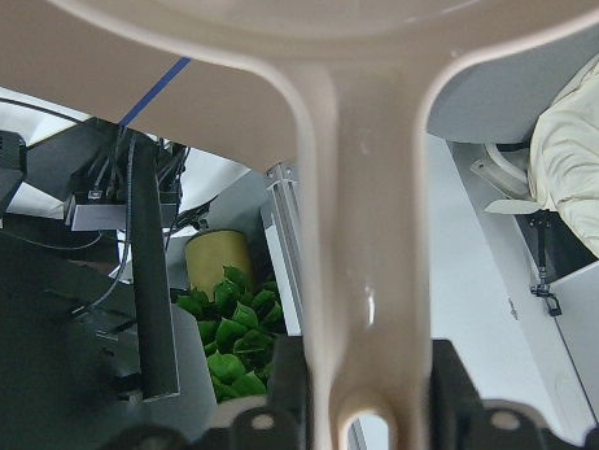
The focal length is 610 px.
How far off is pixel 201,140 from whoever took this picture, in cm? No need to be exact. 70 centimeters
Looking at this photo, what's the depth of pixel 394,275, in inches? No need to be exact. 6 inches
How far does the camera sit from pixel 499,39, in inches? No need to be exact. 6 inches
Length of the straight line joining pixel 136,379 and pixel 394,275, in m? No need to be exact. 0.62 meters
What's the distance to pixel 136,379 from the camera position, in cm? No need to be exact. 71 centimeters
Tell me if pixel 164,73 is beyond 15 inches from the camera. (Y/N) Y
